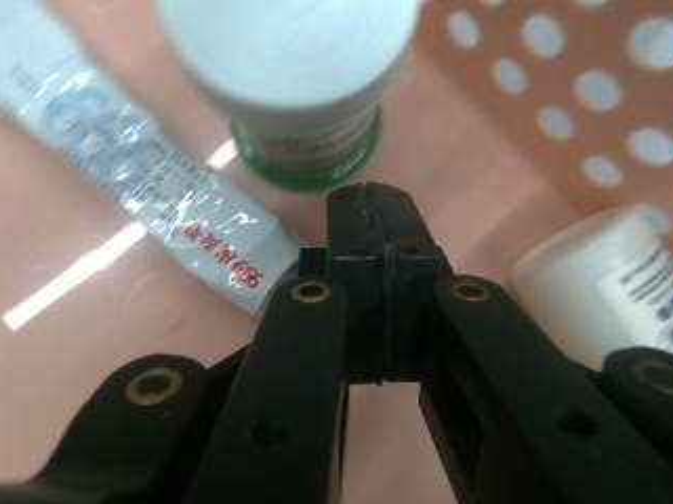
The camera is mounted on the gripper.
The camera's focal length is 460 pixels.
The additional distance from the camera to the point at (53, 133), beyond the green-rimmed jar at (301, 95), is 4 centimeters.
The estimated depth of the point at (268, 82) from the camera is 7 centimeters.
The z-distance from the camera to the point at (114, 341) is 12 centimeters.
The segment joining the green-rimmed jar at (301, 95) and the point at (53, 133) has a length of 7 centimeters.
